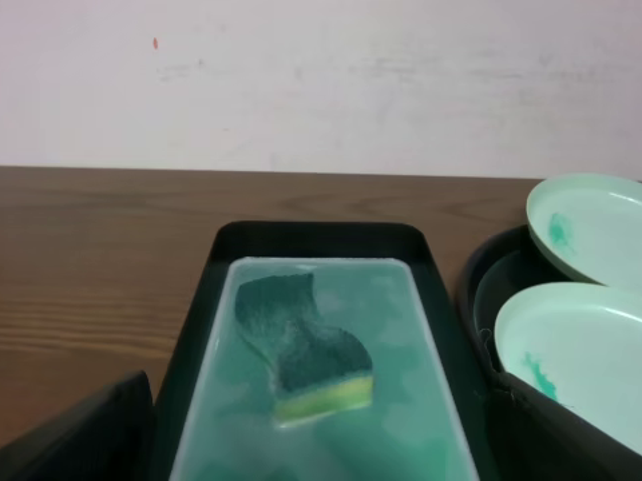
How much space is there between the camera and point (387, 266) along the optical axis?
1.360 feet

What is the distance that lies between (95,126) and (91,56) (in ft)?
0.28

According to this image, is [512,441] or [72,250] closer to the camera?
[512,441]

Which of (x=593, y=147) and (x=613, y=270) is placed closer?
(x=613, y=270)

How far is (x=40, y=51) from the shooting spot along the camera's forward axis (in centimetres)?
51.2

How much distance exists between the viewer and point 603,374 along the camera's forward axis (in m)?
0.30

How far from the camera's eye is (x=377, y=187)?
1.883 ft

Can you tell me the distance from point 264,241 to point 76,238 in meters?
0.21

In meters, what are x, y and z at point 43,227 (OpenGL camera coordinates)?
(-0.303, 0.014, -0.471)

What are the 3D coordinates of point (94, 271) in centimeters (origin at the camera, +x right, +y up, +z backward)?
(-21.2, -2.9, -40.5)

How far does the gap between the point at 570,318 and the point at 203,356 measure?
28.4cm

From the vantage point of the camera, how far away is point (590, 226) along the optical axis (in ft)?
1.48

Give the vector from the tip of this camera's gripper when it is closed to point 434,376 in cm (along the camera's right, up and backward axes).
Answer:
(8.0, -6.1, -20.8)

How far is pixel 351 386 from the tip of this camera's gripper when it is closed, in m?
0.21

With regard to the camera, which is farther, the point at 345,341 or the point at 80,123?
the point at 80,123

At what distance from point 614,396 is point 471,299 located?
120mm

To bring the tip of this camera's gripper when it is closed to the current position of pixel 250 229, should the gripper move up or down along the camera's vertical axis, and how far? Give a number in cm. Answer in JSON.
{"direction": "up", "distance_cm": 4.5}

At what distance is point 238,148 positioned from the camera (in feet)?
1.89

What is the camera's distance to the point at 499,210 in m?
0.53

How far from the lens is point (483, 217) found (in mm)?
510

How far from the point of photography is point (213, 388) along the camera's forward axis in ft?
0.95

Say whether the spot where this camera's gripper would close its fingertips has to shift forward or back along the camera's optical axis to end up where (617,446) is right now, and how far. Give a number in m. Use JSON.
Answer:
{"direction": "back", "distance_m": 0.033}

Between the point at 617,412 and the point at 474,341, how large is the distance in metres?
0.10

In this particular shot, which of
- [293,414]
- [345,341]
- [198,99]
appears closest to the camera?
[293,414]

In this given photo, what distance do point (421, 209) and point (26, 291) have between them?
0.42m

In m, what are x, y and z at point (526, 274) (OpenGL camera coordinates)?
(0.195, -0.032, -0.411)

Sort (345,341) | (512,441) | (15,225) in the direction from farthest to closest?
(15,225) > (345,341) > (512,441)
